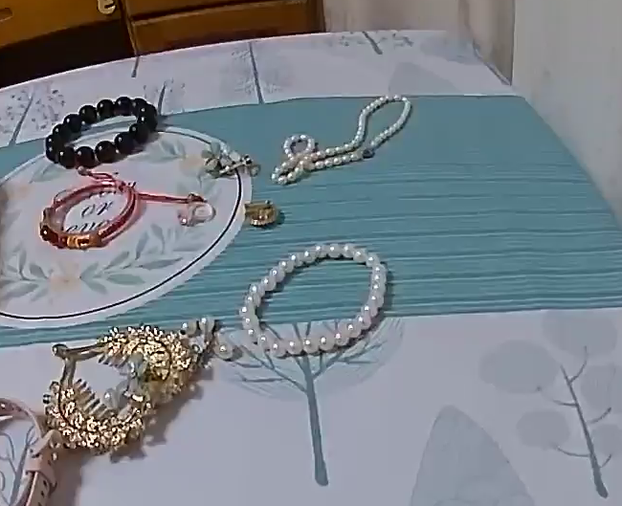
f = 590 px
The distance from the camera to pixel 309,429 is 23.6cm.
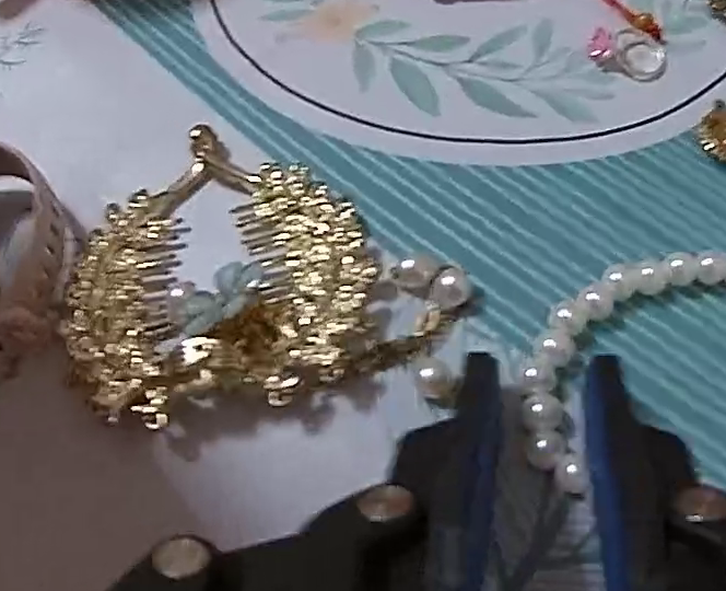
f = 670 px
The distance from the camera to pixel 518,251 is 14.7cm.
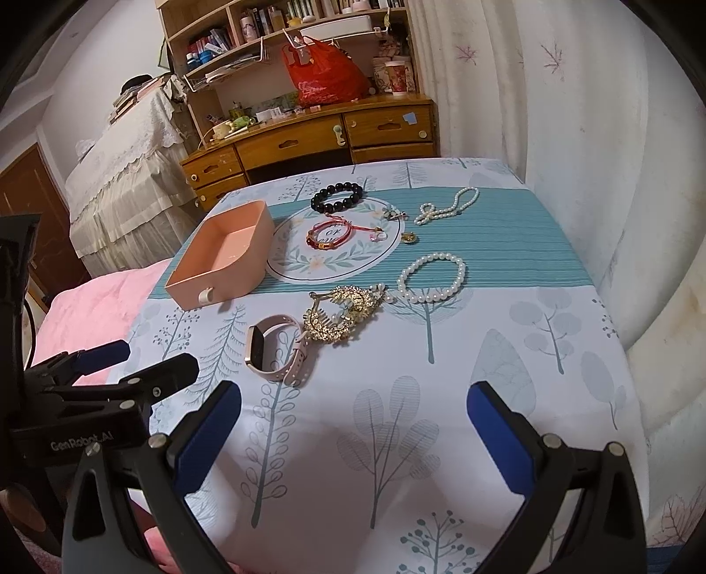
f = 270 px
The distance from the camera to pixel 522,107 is 34.3cm.
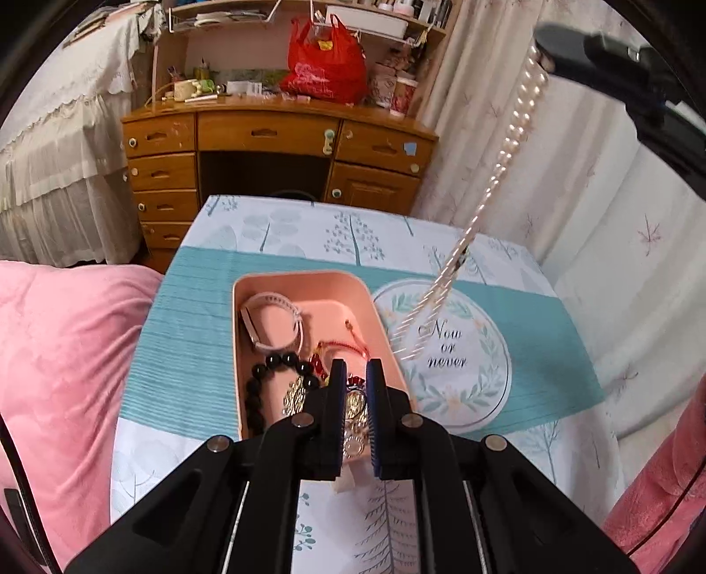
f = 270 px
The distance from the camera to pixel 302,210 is 41.0cm.
